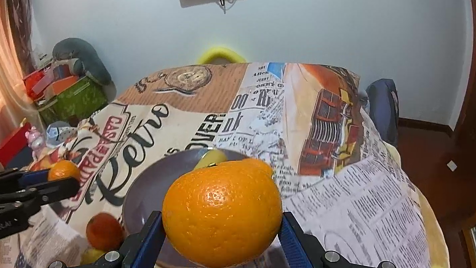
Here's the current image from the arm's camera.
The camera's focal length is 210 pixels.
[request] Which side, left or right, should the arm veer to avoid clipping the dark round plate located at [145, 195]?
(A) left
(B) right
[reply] B
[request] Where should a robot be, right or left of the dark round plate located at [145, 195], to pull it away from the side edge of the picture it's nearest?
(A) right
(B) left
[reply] A
